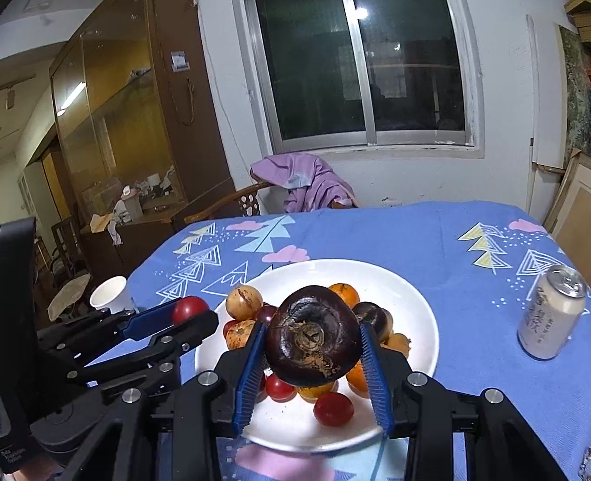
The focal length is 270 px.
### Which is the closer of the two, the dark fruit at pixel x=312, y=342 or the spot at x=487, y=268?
dark fruit at pixel x=312, y=342

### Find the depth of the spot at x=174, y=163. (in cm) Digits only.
109.0

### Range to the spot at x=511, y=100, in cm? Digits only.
82.0

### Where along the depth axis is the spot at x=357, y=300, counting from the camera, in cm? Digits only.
28.7

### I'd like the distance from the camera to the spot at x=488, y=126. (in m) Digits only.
0.944

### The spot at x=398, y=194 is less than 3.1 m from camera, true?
Yes

